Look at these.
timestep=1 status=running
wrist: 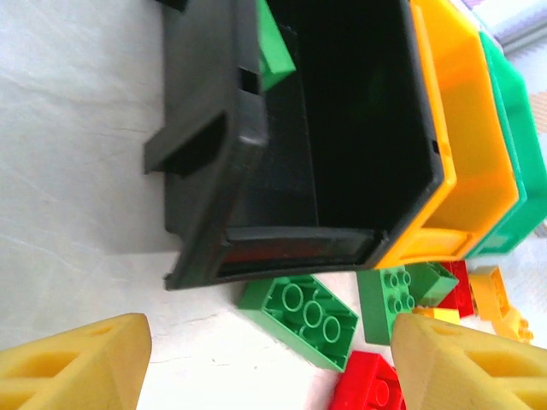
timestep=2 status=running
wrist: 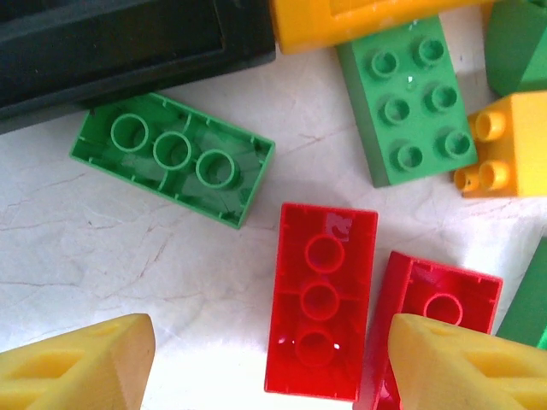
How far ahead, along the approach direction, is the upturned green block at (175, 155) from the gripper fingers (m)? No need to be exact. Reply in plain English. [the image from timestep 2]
Measured along the approach axis, the fingertips are short of the upturned green block at (175, 155) by 0.06 m.
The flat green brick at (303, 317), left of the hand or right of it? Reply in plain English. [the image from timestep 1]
With the gripper as reference, the flat green brick at (303, 317) sits to the right.
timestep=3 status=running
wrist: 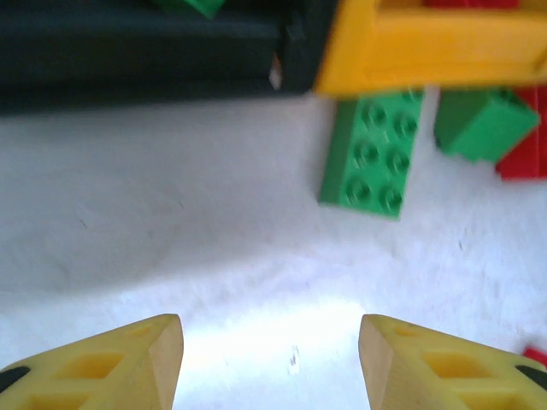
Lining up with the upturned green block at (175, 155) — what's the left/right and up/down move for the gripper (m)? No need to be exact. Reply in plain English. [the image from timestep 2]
Lining the jaws up with the upturned green block at (175, 155) requires a translation of 0.04 m left and 0.03 m up.
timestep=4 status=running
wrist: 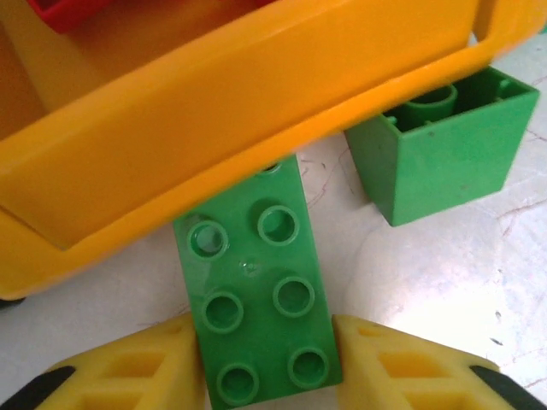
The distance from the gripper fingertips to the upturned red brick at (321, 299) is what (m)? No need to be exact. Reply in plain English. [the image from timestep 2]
The separation between the fingertips and the upturned red brick at (321, 299) measures 0.03 m.
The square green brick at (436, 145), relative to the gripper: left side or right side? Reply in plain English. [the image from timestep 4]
In the photo, the square green brick at (436, 145) is found to the right of the gripper.
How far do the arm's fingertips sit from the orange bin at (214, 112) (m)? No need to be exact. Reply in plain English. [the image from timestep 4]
The distance separating the orange bin at (214, 112) from the fingertips is 0.06 m.
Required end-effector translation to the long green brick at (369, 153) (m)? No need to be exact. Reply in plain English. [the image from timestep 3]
Your fingertips get to the long green brick at (369, 153) if you move the hand 0.04 m right, 0.03 m up and 0.07 m forward.
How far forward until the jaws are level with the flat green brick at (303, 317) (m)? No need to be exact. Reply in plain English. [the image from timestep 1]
Projected onto the approach axis, the distance from the fingertips to the flat green brick at (303, 317) comes to 0.06 m.
